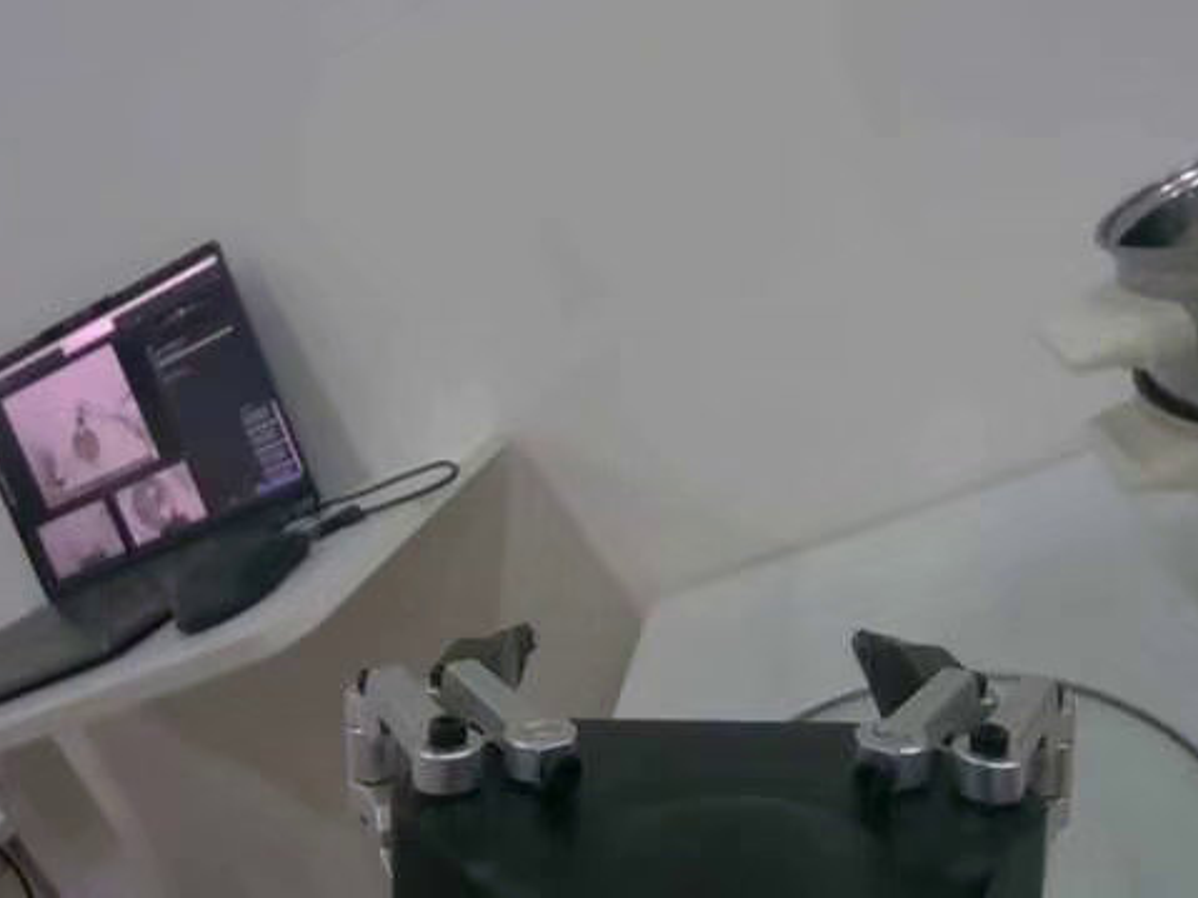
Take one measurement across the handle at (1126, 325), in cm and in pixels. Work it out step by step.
Physical size ≈ 6.0 cm
Edges: (1038, 333), (1190, 320)
Size in the image = √((1190 − 1038)² + (333 − 320)²) = 153 px
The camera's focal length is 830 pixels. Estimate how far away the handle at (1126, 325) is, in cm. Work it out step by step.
Distance from the camera = focal length × physical size / size in the image = 830 × 6.0 / 153 = 32.5 cm
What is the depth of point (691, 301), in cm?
68.1
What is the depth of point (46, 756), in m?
0.778
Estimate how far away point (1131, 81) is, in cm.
58.6
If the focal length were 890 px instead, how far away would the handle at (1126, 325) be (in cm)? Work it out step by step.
Distance from the camera = focal length × physical size / size in the image = 890 × 6.0 / 153 = 34.9 cm
